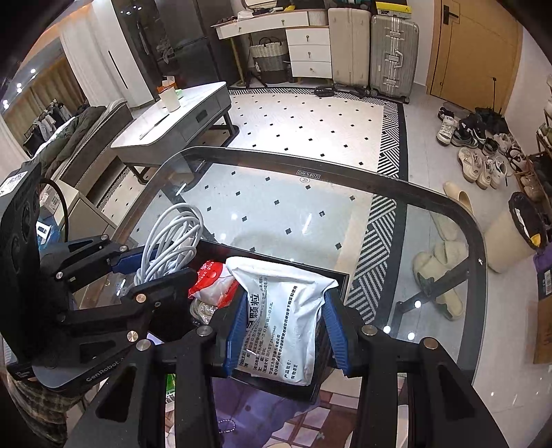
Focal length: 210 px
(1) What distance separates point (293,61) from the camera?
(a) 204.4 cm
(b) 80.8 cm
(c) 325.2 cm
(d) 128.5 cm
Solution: (d) 128.5 cm
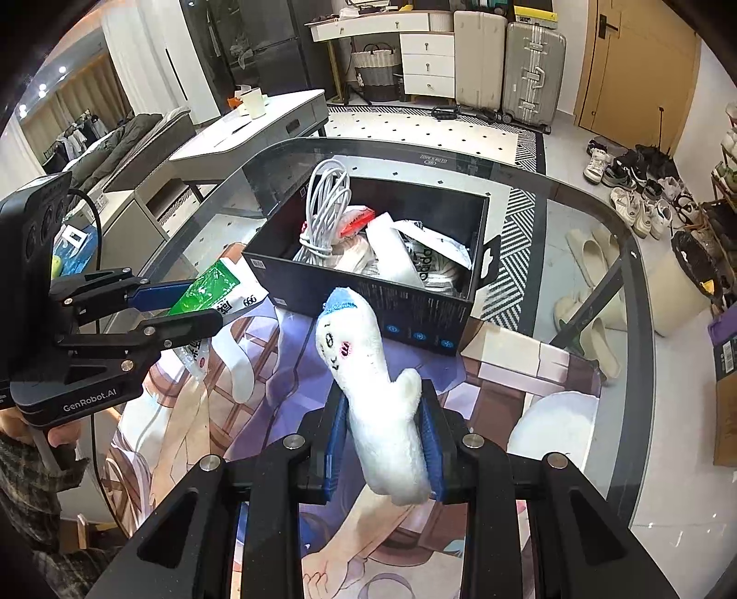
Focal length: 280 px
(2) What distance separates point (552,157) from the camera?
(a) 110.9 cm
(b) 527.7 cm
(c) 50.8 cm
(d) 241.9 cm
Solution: (a) 110.9 cm
